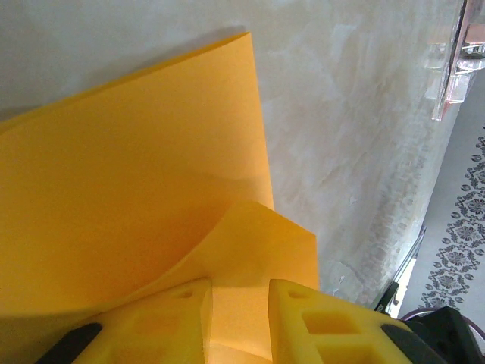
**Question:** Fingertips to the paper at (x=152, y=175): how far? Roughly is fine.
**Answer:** 5 cm

